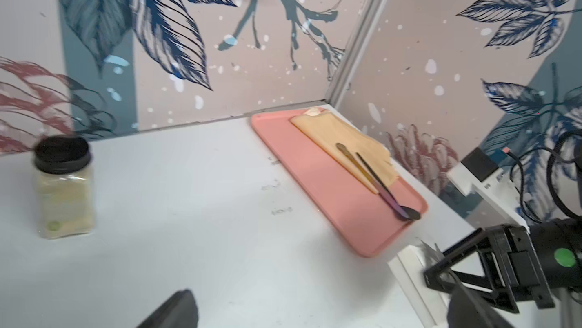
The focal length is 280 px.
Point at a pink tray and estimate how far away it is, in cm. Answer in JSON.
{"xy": [357, 211], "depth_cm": 53.1}
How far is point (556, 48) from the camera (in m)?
0.559
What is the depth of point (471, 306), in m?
0.084
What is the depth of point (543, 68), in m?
0.577
